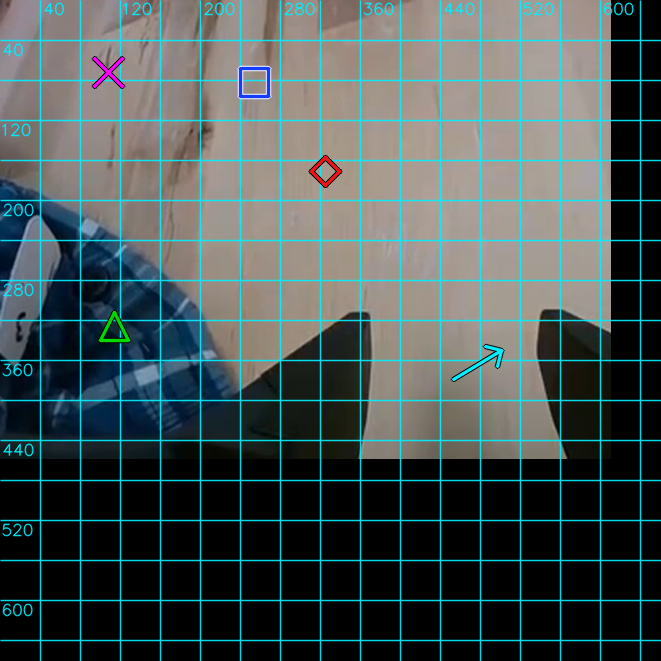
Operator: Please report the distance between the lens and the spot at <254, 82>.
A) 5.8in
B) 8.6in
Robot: B) 8.6in
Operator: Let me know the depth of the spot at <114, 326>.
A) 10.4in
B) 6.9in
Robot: B) 6.9in
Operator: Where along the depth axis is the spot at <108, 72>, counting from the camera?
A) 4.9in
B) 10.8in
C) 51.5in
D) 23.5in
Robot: B) 10.8in
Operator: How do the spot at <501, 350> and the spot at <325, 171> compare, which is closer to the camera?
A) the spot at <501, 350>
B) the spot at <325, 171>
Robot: A) the spot at <501, 350>
